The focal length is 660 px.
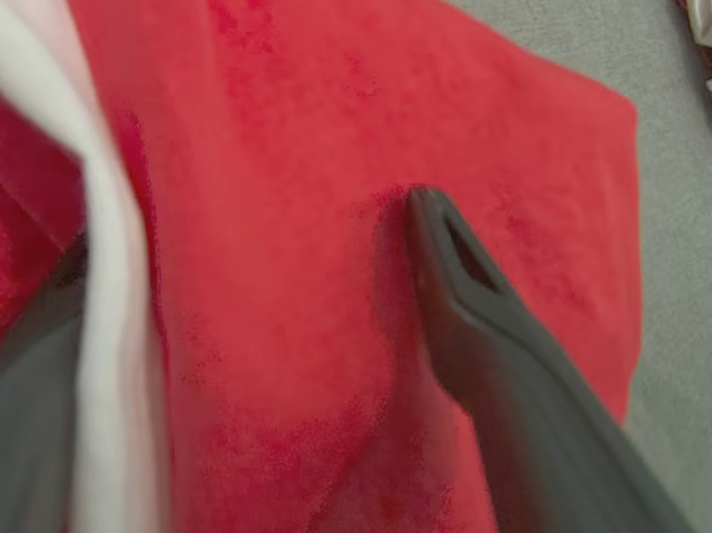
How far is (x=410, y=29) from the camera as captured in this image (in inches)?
4.23

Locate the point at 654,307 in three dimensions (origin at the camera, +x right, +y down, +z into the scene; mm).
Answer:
(109, 14, 262)

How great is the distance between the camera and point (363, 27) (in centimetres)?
10.5

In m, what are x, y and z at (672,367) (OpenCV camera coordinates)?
(0.118, 0.037, 0.270)

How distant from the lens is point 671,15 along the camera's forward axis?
31.8cm

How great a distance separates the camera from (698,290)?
294mm

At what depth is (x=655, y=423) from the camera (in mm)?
257

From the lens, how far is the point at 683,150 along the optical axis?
302 mm

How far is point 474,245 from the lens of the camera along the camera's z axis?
3.51 inches

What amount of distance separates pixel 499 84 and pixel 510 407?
0.062 m

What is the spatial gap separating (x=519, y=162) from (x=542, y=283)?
22 mm

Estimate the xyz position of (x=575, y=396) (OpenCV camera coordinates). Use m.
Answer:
(0.022, 0.013, 0.072)

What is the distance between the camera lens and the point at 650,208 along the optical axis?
269 millimetres

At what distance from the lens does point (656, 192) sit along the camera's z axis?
0.277 meters
